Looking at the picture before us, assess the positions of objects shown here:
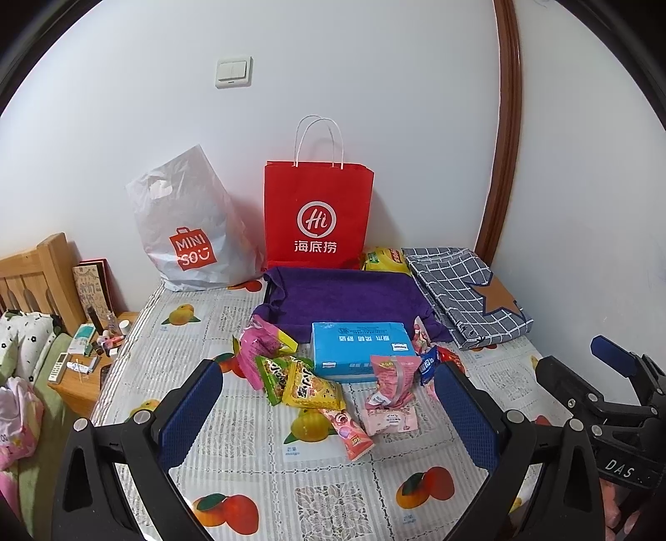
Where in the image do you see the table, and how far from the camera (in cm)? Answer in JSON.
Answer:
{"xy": [333, 479], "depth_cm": 24.6}

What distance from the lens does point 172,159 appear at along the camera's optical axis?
13.40 inches

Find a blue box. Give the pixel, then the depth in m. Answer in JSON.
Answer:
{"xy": [358, 348], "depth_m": 0.365}

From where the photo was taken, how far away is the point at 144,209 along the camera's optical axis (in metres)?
0.405

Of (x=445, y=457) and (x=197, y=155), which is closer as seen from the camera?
(x=445, y=457)

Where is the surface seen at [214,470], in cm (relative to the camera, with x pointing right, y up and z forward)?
(-14.0, -22.3, 23.3)

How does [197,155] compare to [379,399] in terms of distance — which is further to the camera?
[197,155]

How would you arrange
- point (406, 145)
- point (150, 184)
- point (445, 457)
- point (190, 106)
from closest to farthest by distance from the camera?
1. point (445, 457)
2. point (150, 184)
3. point (190, 106)
4. point (406, 145)

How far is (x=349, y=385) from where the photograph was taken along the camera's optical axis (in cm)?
37.5

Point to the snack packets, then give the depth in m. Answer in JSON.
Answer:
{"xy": [306, 385], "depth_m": 0.315}

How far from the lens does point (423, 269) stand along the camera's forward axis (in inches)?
23.41

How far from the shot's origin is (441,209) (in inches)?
27.54

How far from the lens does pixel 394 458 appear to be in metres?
0.270

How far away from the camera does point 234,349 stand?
37.8cm

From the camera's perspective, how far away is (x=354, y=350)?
0.361m

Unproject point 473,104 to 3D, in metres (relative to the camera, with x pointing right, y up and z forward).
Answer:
(0.437, 0.553, 0.522)

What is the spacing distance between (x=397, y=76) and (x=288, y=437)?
80.5cm

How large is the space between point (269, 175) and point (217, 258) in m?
0.205

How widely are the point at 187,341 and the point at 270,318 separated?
0.165 metres

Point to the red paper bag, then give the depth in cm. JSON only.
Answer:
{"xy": [319, 217], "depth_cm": 54.1}

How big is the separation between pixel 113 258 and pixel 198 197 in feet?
1.630
